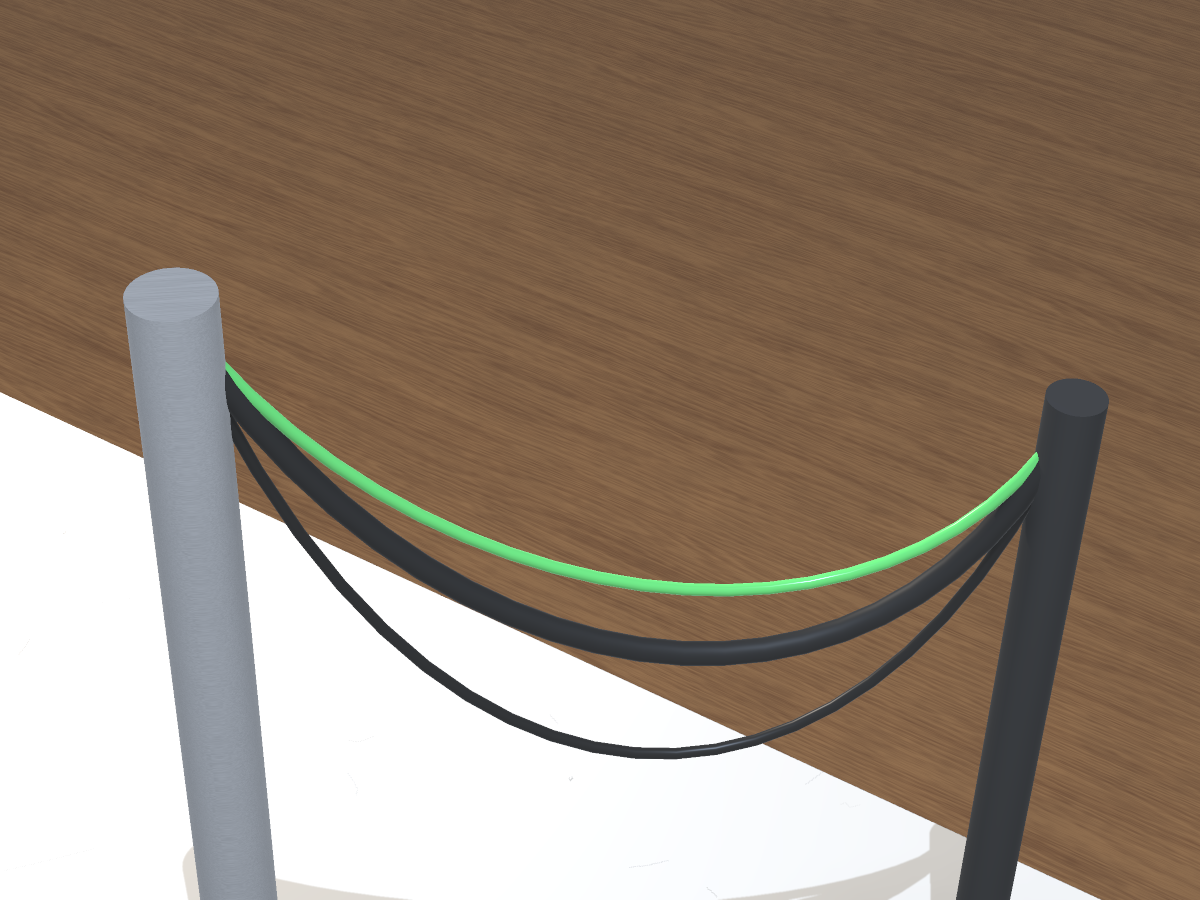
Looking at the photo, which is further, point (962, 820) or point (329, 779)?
point (962, 820)

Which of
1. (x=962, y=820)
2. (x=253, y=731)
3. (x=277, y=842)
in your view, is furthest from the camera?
(x=962, y=820)

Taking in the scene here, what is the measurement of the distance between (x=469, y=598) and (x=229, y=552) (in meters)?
0.070

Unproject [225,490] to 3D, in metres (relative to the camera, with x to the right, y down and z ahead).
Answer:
(-0.098, 0.011, 0.617)

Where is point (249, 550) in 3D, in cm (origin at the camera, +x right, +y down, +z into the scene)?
(-15.0, 4.3, 100.8)

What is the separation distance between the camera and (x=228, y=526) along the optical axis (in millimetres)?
624

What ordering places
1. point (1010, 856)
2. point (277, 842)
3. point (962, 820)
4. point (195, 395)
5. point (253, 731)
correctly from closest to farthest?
point (195, 395), point (253, 731), point (1010, 856), point (277, 842), point (962, 820)

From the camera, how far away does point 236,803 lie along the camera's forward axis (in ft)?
2.249

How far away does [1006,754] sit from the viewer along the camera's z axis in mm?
722

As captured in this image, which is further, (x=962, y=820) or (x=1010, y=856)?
(x=962, y=820)

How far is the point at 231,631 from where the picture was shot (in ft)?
2.118

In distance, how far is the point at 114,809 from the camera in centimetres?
89.1

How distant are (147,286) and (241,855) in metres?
0.196

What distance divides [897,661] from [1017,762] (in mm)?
57

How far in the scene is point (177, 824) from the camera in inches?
34.89

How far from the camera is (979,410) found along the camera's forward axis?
2498 mm

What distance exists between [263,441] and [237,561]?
4.0 cm

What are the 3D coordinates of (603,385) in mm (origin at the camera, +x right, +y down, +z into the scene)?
(4, -69, 2517)

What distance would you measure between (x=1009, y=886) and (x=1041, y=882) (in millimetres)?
116

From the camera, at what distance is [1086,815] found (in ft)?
6.734

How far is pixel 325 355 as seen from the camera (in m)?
2.548

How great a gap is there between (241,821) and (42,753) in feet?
0.815

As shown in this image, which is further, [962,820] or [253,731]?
[962,820]
